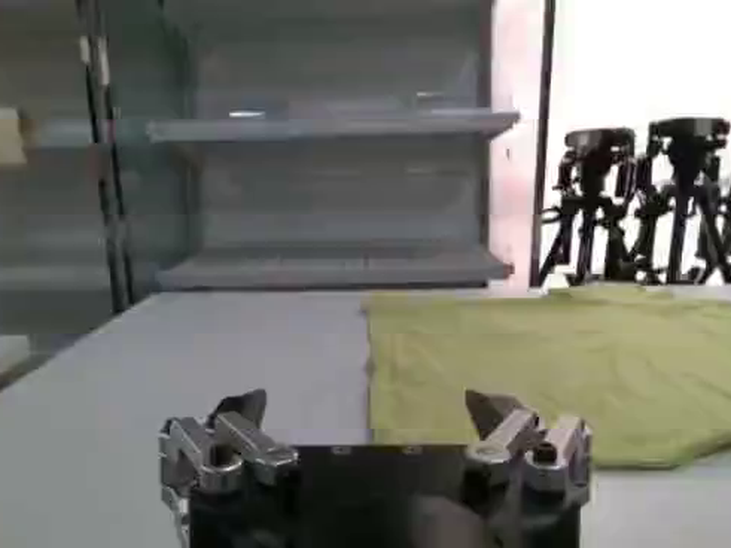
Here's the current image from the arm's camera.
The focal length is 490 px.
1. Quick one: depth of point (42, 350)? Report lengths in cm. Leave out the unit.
159.1
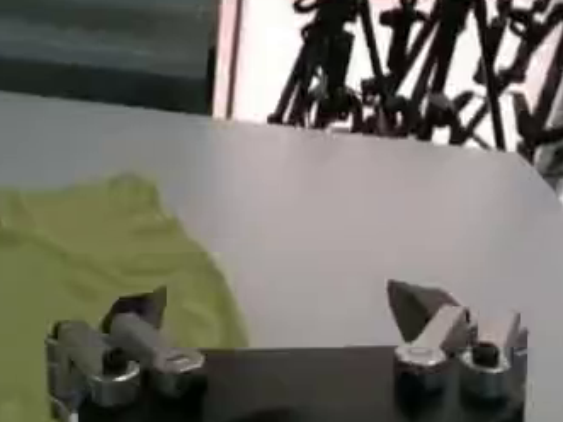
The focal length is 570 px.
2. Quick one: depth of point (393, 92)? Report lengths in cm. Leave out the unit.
126.5
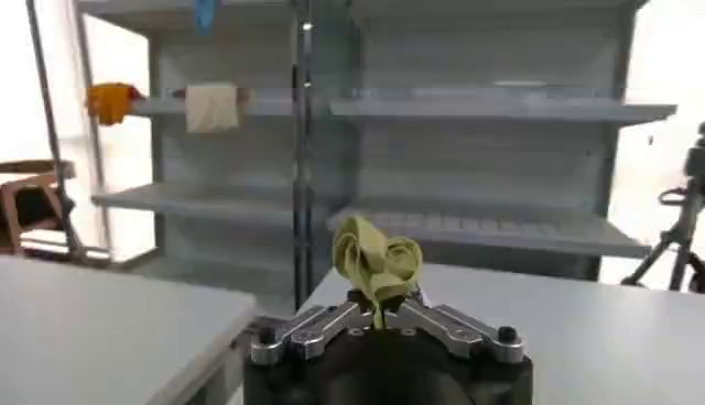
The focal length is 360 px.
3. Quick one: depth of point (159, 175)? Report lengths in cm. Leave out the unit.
169.1
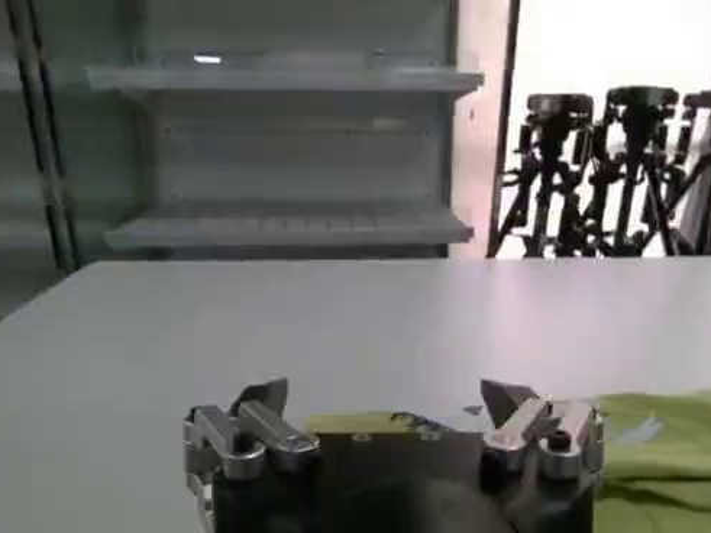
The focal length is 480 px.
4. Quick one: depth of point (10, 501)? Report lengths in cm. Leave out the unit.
28.4
